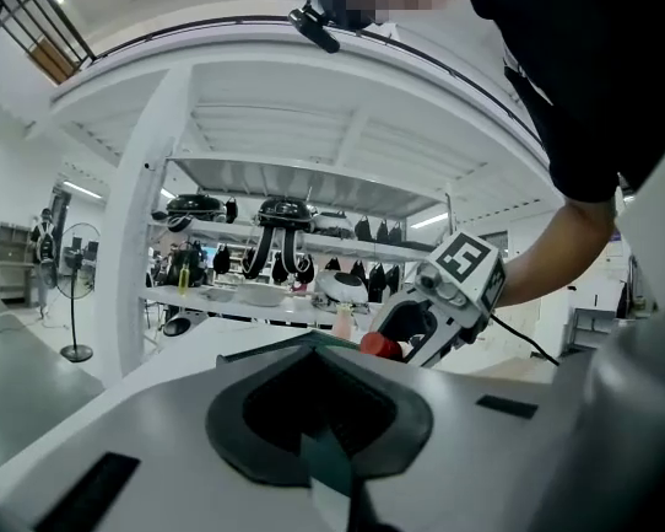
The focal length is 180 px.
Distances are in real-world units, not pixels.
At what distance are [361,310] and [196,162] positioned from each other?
4.407 feet

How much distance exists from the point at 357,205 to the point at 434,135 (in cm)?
138.2

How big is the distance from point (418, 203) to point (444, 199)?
0.191 metres

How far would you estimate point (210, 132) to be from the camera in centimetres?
176.8

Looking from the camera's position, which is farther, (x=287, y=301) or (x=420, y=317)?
(x=287, y=301)

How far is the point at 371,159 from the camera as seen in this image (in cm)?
237.9

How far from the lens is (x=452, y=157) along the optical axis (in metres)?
2.053

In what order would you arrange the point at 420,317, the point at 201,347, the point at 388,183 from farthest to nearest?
the point at 388,183, the point at 201,347, the point at 420,317

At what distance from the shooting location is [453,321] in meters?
0.194

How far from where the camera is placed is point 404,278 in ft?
5.505

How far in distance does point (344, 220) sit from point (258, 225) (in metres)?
0.514

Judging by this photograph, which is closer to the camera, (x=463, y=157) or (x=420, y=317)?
(x=420, y=317)

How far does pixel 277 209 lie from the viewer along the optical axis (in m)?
0.857

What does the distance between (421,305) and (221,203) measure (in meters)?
1.330

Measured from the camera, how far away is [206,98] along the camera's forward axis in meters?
1.229

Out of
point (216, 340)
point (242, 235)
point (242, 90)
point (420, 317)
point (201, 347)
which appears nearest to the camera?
point (420, 317)

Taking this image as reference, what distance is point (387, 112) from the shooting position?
141.0 centimetres

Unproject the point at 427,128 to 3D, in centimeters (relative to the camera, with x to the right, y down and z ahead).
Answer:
(106.2, -145.8, 161.3)

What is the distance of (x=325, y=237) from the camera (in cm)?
94.5

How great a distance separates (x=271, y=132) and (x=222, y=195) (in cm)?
121.6

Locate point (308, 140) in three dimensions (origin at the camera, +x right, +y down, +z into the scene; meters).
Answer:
(-0.282, -1.615, 2.080)

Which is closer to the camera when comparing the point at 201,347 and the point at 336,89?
the point at 201,347

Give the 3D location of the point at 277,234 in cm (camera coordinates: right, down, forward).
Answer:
(-26.7, -15.6, 87.2)
